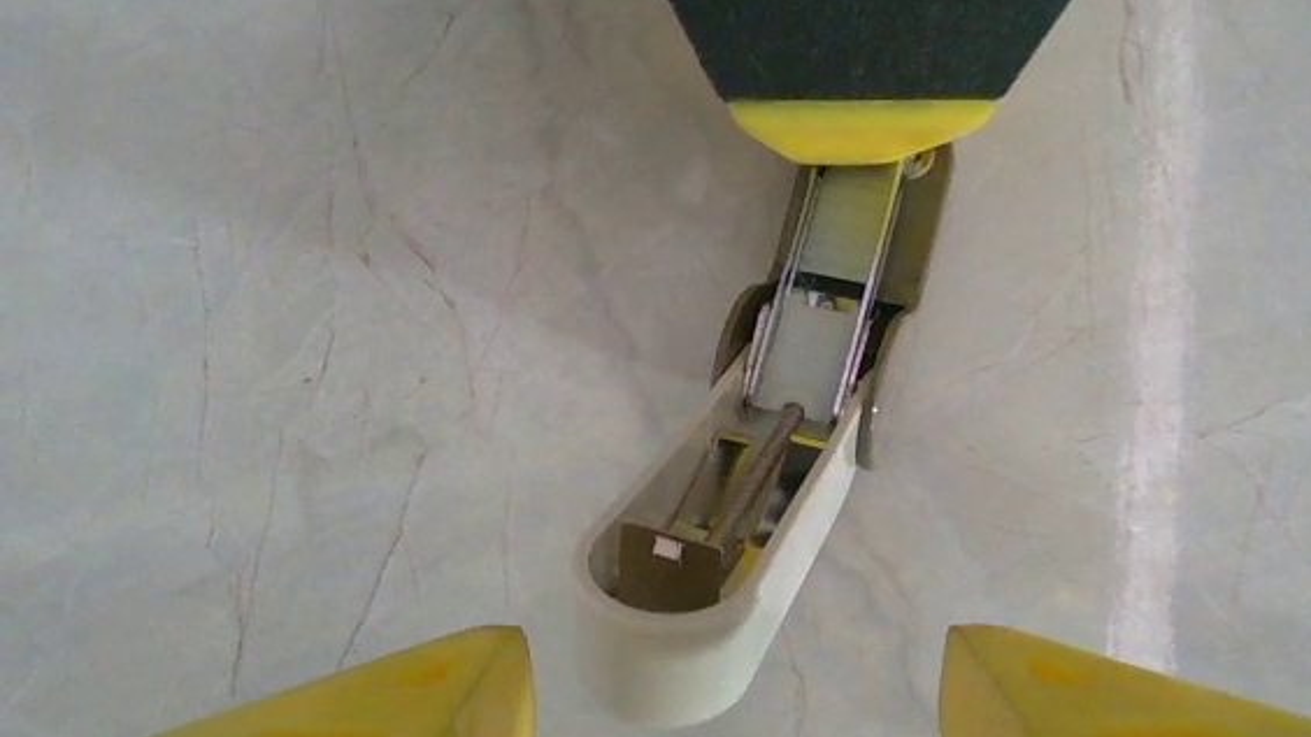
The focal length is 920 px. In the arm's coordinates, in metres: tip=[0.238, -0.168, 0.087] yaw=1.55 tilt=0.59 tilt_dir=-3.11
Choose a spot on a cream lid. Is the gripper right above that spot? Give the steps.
Cream lid: at (675, 666)
Where the gripper would land: (739, 665)
Error right in the picture ≈ -0.006 m
Error up in the picture ≈ 0.001 m
Picture right, in the arm's axes = (cos(yaw), sin(yaw)) = (cos(1.55), sin(1.55)) = (0.021, 1.000)
Picture up, in the arm's axes = (-sin(yaw), cos(yaw)) = (-1.000, 0.021)
Move = error right * picture right + error up * picture up = -0.006 * (0.021, 1.000) + 0.001 * (-1.000, 0.021) = (-0.001, -0.006) m
New position = tip + move = (0.238, -0.168) + (-0.001, -0.006) = (0.237, -0.174) m
Length of the move = sqrt((-0.001)^2 + (-0.006)^2) = 0.006 m
Lined up (within 0.02 m)? 0.006 < 0.02, so yes
